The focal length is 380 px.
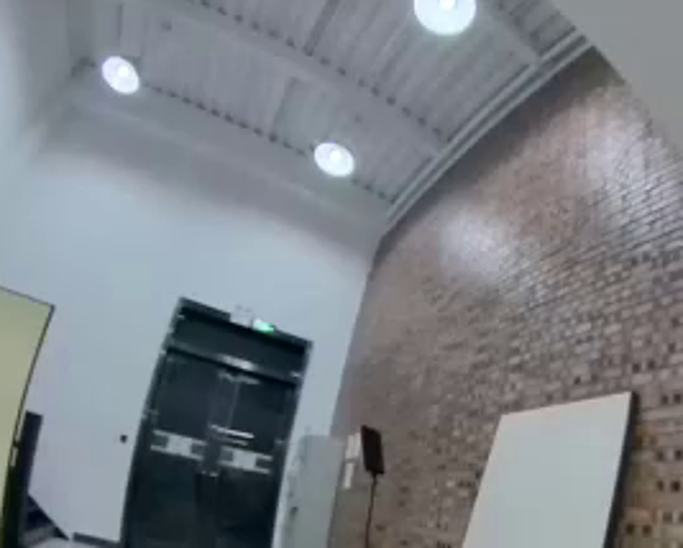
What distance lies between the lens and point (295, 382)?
5.81 meters

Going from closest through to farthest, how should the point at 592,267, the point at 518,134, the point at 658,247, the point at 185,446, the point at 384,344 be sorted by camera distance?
the point at 658,247 < the point at 592,267 < the point at 518,134 < the point at 384,344 < the point at 185,446

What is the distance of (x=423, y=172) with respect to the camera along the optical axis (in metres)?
5.83

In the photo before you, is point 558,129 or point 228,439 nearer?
point 558,129

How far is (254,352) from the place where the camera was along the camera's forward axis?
19.248ft

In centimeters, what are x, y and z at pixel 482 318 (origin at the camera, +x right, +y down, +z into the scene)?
(101.3, 29.7, 279.5)

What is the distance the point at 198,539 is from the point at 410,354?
3770 mm

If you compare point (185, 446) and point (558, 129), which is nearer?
point (558, 129)

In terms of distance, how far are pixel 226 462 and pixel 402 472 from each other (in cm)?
311.3

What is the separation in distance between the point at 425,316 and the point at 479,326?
105.7 cm

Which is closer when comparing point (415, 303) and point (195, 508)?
point (415, 303)

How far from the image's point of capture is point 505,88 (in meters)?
4.63

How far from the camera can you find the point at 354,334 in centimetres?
615.9

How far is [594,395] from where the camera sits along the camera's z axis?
147.1 centimetres

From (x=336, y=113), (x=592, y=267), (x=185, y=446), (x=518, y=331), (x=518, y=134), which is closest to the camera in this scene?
(x=592, y=267)

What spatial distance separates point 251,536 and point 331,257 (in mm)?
4275

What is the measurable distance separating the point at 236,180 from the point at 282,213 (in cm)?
86.9

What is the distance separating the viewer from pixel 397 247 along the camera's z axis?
5820 mm

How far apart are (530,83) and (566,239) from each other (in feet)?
8.79

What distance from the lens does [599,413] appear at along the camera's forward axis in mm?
1322

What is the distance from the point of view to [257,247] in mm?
6406

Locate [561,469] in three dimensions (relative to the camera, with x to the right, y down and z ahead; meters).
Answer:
(0.899, 0.812, 1.318)

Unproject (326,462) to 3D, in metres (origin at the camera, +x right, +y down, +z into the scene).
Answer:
(-0.313, 2.190, 4.515)
